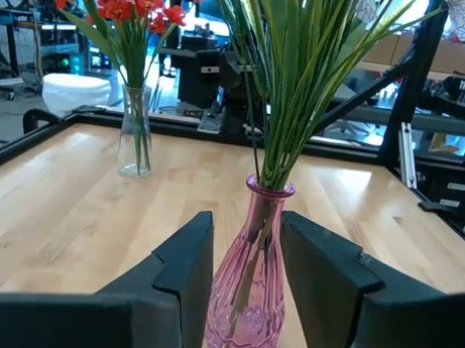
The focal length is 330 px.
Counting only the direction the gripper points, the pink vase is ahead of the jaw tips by ten centimetres.
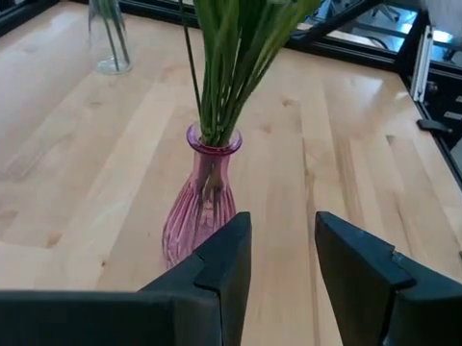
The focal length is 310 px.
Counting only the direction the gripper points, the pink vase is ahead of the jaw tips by eleven centimetres.
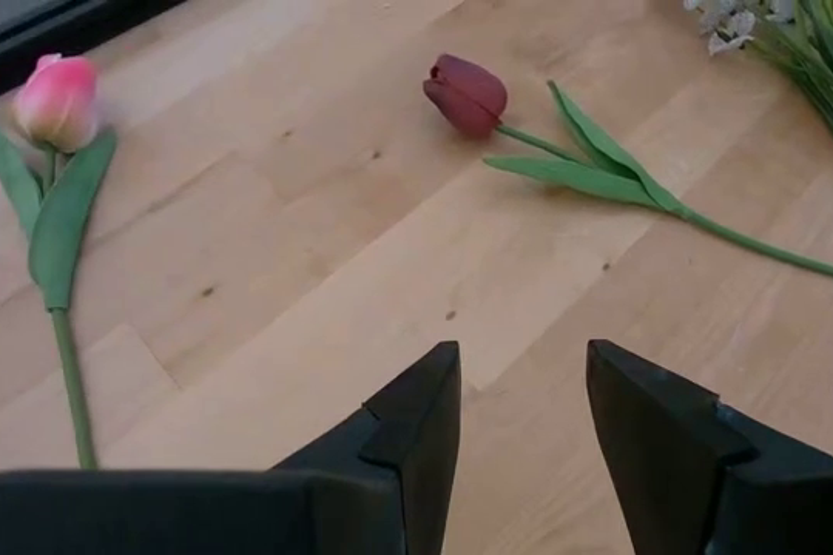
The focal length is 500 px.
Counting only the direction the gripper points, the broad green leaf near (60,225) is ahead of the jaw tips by fifteen centimetres.
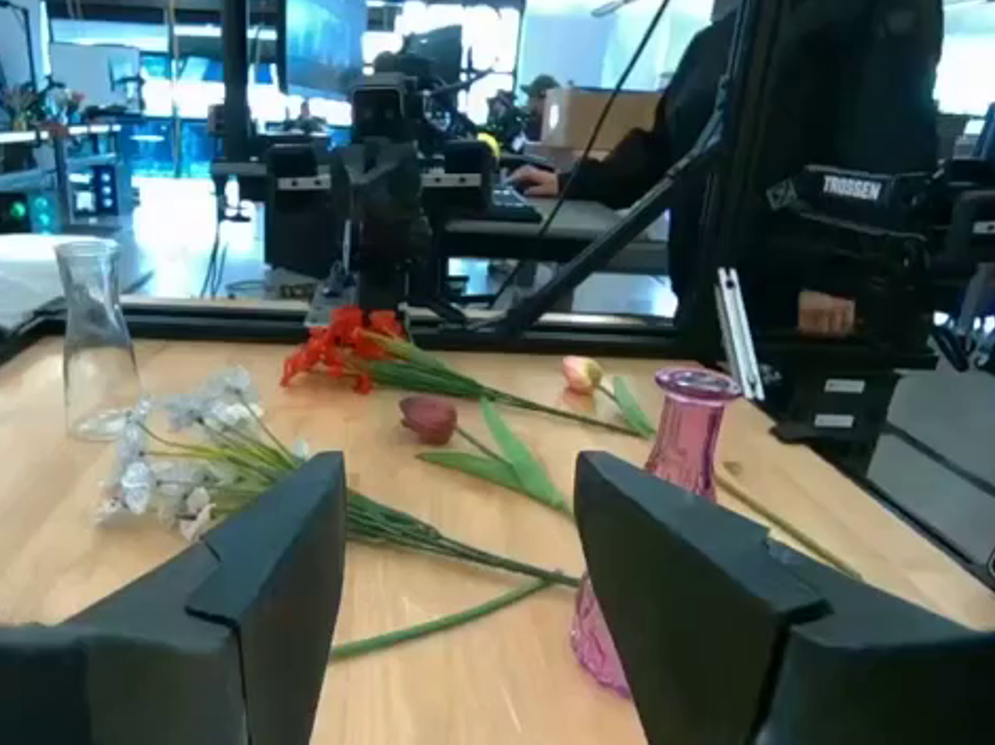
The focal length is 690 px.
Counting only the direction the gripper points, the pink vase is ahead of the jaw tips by fifteen centimetres.
